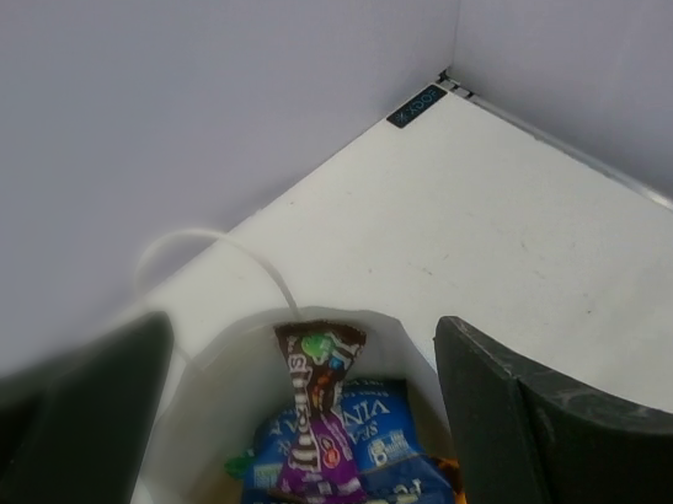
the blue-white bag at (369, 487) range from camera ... 10.5 inches
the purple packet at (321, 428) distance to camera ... 11.6 inches
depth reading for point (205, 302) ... 24.0 inches
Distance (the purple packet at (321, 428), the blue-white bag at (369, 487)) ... 1.8 inches
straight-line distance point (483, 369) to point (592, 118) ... 27.5 inches
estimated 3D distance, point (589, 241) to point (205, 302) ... 19.3 inches
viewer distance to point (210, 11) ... 18.3 inches
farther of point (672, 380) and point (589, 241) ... point (589, 241)
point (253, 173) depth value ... 25.3 inches
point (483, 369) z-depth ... 4.1 inches
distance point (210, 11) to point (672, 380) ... 23.8 inches
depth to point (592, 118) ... 27.1 inches
